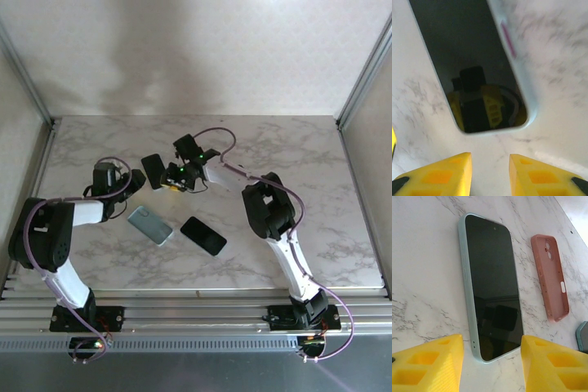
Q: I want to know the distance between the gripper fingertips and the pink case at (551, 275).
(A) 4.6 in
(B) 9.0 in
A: B
